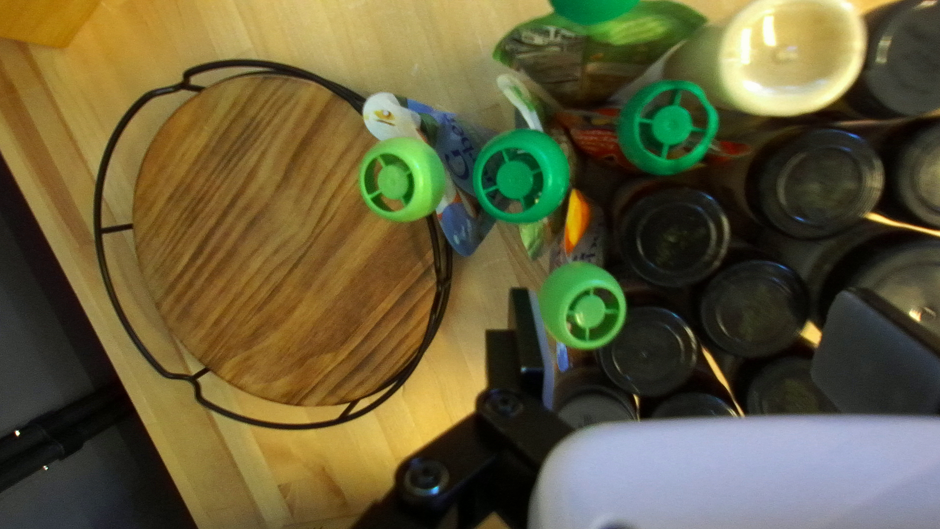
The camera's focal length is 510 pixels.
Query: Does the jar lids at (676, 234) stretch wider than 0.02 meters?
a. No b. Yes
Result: b.
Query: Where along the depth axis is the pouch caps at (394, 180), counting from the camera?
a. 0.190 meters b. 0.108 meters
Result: a.
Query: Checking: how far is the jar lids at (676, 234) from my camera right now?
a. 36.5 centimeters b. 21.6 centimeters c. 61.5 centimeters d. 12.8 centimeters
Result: b.
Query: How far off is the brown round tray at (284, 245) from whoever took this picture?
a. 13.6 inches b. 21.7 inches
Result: a.
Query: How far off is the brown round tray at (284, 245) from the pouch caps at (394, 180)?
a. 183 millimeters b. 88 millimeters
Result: a.
